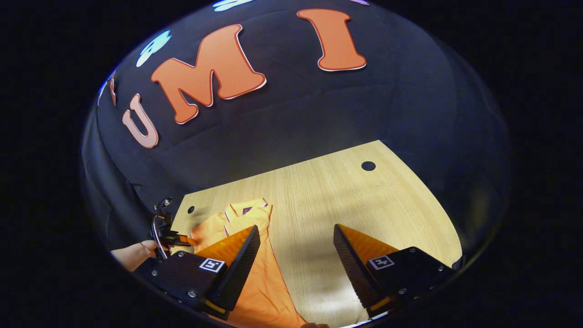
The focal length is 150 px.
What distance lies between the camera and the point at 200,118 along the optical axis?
390mm

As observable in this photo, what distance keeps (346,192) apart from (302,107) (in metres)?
0.322

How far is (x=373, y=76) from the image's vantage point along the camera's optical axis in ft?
1.060

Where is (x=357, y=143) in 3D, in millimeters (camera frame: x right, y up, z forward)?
(270, 116, 561)

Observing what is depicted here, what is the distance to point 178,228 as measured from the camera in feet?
1.570

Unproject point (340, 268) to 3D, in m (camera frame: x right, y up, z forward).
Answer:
(0.105, -0.250, 0.239)

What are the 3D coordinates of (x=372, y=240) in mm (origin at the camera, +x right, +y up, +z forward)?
(70, -71, 99)

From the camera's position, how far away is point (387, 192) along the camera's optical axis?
0.362 meters

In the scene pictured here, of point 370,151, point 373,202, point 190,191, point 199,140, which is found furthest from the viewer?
point 190,191

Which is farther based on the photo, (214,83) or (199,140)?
(199,140)

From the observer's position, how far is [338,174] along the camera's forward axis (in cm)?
49.3

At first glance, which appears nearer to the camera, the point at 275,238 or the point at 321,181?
the point at 275,238

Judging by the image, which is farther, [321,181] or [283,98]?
[321,181]

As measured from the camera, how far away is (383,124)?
0.481 metres

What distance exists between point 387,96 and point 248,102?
0.472 metres

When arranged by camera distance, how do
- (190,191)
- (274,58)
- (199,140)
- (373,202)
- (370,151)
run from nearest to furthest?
(274,58), (373,202), (199,140), (370,151), (190,191)

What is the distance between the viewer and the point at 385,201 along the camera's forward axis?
0.342m

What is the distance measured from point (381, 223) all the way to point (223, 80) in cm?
60.2

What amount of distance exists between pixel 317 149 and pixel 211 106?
0.423 metres

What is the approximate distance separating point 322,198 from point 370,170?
0.205 metres

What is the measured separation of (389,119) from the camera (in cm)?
45.8

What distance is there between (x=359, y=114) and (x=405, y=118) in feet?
0.786

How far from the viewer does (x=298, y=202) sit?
44.6 centimetres
